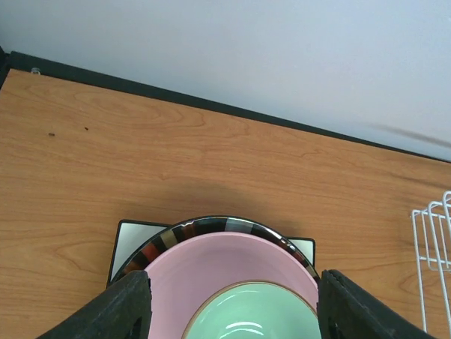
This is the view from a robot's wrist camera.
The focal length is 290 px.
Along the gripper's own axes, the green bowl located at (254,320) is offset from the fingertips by 1.9 cm right, 13.7 cm down and 10.2 cm forward.
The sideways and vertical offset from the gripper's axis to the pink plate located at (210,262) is 2.1 cm left and 11.8 cm down.
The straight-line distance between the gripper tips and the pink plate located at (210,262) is 19.4 cm.
